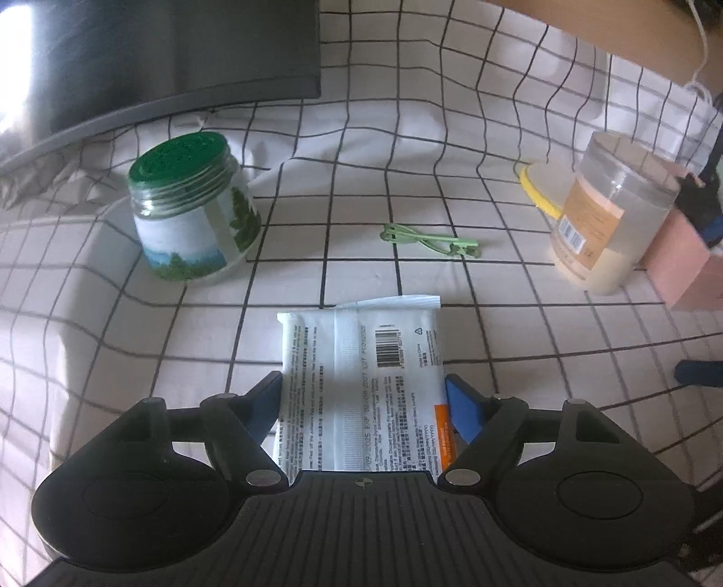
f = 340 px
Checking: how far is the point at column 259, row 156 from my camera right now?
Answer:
28.6cm
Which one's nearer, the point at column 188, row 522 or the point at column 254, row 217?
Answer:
the point at column 188, row 522
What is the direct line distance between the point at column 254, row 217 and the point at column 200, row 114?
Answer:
17.8cm
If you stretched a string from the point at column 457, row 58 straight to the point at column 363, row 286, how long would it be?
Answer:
26.6cm
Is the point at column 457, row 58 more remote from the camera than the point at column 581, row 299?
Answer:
yes
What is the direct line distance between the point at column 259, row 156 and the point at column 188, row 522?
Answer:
30.0cm
